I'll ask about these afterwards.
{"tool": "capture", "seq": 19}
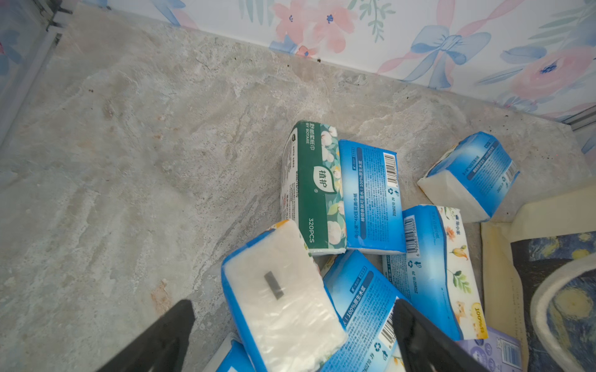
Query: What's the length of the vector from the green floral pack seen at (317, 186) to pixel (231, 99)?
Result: 0.211 m
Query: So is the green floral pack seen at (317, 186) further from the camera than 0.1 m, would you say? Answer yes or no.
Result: yes
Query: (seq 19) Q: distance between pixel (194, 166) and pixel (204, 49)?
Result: 0.198 m
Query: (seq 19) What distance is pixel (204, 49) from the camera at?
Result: 0.347 m
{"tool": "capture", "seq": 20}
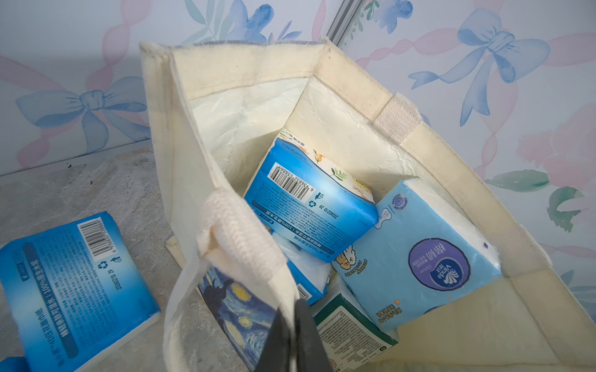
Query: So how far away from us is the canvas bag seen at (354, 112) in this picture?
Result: 0.212 m
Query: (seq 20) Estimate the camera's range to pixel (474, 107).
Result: 0.425 m
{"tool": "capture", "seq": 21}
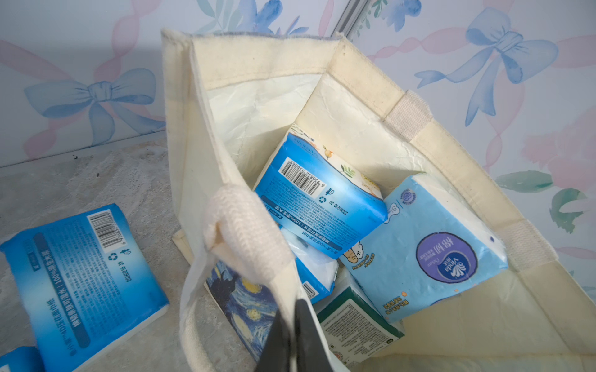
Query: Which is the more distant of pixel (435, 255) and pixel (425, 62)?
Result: pixel (425, 62)
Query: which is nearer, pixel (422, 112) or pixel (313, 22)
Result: pixel (422, 112)
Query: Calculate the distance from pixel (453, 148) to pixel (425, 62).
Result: 0.339 m
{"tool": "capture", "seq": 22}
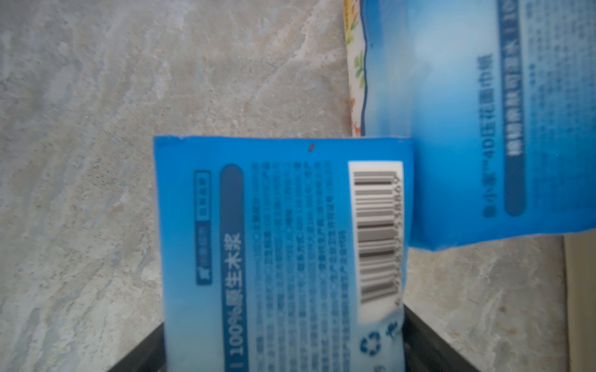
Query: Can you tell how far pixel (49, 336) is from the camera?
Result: 0.120 m
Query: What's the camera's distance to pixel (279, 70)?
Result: 0.130 m
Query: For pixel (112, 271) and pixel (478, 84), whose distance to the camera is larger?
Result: pixel (112, 271)
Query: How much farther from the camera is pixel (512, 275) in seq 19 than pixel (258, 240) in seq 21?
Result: 0.221 m
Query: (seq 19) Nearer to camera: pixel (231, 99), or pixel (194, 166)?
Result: pixel (194, 166)
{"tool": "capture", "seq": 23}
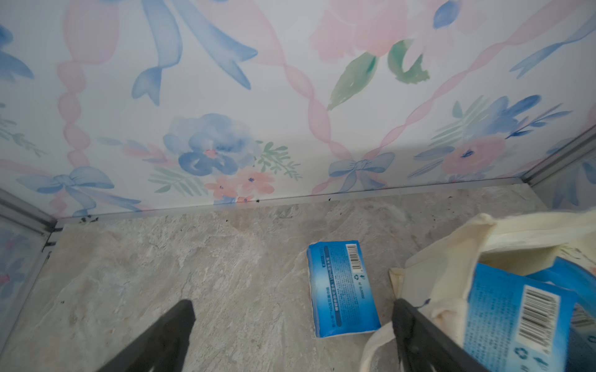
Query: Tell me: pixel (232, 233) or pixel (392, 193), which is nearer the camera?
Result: pixel (232, 233)
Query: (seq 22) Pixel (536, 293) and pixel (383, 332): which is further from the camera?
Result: pixel (536, 293)
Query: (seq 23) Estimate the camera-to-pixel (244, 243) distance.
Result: 0.427 m
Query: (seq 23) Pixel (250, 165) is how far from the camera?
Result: 0.408 m
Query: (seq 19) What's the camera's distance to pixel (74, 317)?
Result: 0.215 m
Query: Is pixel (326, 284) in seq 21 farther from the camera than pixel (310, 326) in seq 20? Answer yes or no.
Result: yes
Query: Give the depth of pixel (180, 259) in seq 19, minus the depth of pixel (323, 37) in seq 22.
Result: 0.119 m
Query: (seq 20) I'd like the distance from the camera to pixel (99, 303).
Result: 0.203 m
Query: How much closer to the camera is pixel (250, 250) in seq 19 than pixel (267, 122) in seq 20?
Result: 0.056 m
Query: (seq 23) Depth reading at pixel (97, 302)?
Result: 0.363 m
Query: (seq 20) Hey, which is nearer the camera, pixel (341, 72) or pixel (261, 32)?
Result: pixel (341, 72)
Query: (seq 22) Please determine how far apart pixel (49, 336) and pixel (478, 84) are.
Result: 0.238 m
